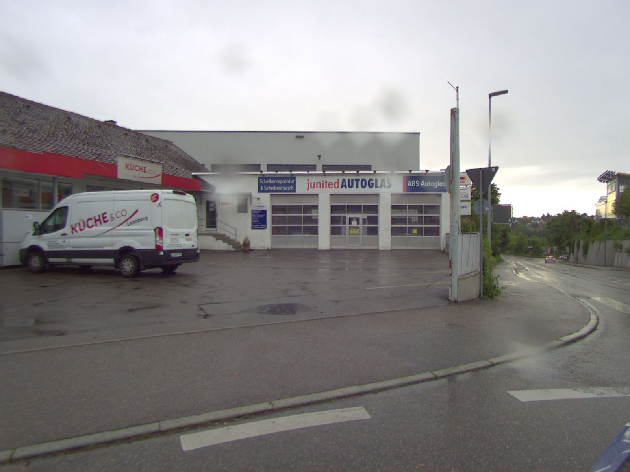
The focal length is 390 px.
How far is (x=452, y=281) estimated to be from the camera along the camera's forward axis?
8223mm

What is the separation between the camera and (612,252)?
48527 mm

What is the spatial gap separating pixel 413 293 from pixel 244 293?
3.73 metres

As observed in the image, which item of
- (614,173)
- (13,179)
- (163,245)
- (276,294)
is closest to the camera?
(276,294)

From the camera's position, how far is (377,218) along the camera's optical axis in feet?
81.5

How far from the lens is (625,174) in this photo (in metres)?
57.9

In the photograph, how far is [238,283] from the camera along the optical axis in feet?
33.0

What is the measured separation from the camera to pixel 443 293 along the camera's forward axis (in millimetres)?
8583

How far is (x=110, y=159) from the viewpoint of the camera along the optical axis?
64.5 ft

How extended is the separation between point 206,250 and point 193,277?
12.7 meters

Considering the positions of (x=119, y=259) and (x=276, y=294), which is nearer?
(x=276, y=294)

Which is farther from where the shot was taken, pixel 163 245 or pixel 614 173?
pixel 614 173

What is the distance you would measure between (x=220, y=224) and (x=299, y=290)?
17.6 metres

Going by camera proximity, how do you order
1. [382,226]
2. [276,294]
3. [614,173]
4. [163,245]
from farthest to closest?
[614,173] > [382,226] > [163,245] > [276,294]

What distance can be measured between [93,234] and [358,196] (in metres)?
16.5

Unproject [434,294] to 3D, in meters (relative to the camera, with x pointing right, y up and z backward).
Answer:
(2.63, -1.22, -8.52)

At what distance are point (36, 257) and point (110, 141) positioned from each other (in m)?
12.5

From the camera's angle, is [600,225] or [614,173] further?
[600,225]

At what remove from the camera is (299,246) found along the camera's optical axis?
25.5m

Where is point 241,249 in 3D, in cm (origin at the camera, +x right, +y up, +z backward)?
(-451, -80, -2430)

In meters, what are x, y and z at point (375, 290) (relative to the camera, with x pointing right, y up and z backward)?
(1.41, -1.23, -9.08)

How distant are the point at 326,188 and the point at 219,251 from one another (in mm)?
7576

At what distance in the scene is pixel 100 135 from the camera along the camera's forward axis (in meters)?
22.8
